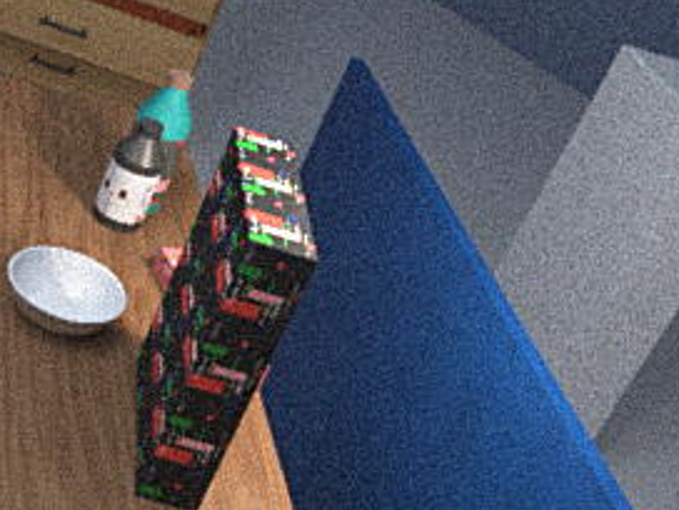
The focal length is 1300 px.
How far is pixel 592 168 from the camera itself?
261.7cm

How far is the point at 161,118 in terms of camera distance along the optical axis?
1.542 meters

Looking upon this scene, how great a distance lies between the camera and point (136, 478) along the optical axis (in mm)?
1191

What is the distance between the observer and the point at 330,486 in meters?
1.672

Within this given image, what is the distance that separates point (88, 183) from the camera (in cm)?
161.0

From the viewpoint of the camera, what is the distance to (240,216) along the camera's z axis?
1098 millimetres

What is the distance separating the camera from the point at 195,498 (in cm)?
118.3

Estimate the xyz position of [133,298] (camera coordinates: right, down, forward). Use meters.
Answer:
(-0.226, 0.050, 1.438)

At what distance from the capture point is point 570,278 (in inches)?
102.76

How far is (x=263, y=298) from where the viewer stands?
107.8 centimetres

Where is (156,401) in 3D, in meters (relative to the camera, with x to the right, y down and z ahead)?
(-0.168, 0.136, 1.204)

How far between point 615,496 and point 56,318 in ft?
1.752

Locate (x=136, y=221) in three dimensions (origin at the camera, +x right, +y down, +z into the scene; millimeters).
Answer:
(-241, -39, 1545)
